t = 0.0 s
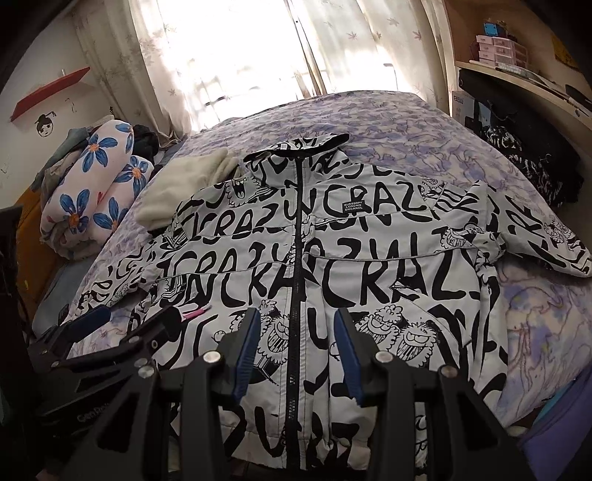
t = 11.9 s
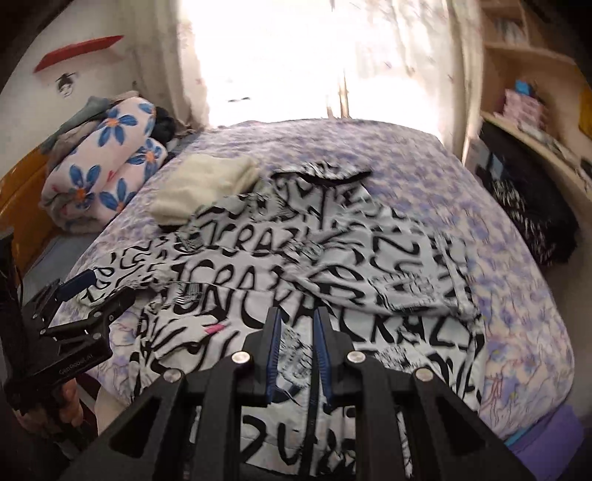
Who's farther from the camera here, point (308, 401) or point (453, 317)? Point (453, 317).
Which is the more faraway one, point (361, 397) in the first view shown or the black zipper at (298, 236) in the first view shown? The black zipper at (298, 236) in the first view shown sits farther back.
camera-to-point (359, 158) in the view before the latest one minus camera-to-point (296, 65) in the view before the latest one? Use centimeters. Approximately -46.3 centimetres.
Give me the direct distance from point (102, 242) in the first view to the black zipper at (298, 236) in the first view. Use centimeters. Just about 84.3 centimetres.
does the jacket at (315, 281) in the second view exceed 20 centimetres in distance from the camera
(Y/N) Y
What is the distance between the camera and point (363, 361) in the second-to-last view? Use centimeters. 7.5 centimetres.
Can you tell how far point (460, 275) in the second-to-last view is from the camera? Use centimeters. 25.6 centimetres or so.
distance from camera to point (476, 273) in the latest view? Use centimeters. About 38.3 centimetres from the camera.
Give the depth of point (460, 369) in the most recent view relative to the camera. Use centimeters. Looks like 23.6 centimetres.
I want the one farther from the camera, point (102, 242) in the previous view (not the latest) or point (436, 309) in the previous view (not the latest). Point (102, 242) in the previous view (not the latest) is further away.
